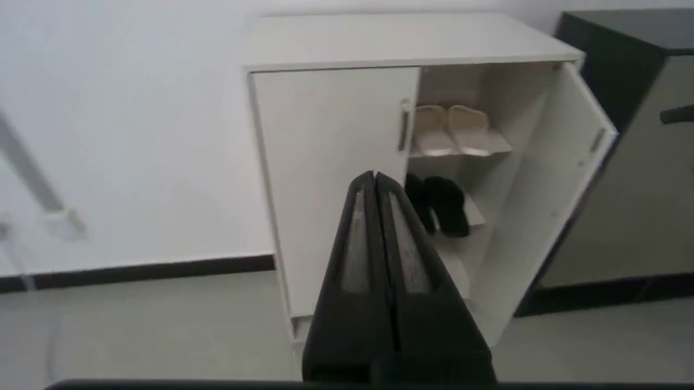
Which of the spot at 671,138 or the spot at 581,166 is the shorter distance from the camera?
1) the spot at 581,166
2) the spot at 671,138
=> 1
Where along the depth axis is the spot at 52,49, counting from the camera?
1) 0.664 m
2) 1.298 m
3) 2.535 m
=> 1
Taking the spot at 26,122 as the reference, how far behind it is the spot at 201,329 in depth?
1) 0.239 m
2) 0.359 m
3) 0.159 m
=> 1
What's the depth to the spot at 372,164?
1) 0.595 m
2) 0.339 m
=> 1
Could you estimate how far the spot at 402,117 is from the camera?
1) 0.543 m
2) 0.894 m
3) 1.473 m
=> 1
